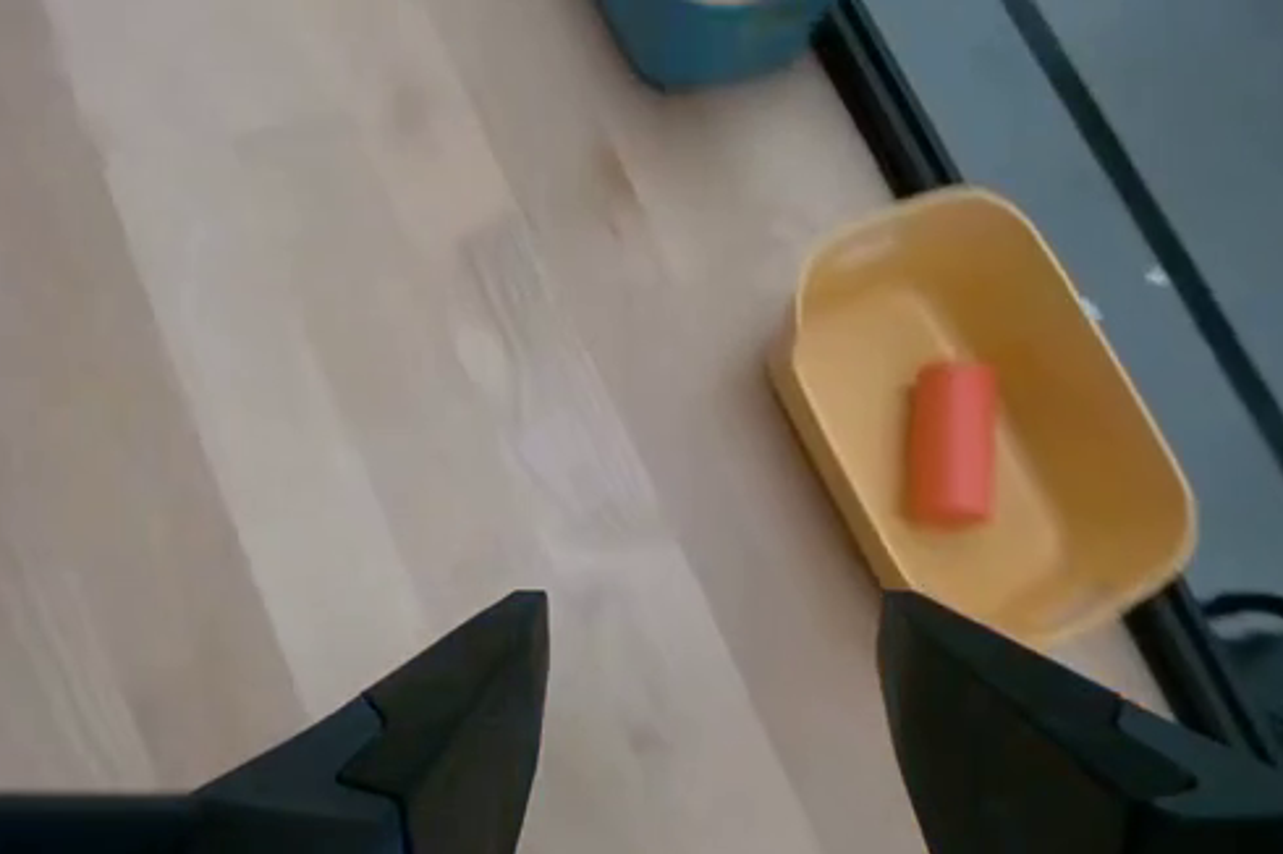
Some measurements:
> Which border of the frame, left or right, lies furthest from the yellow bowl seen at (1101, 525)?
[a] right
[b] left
[b] left
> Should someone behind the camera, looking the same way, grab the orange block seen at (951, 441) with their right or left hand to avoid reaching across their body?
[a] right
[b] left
[a] right
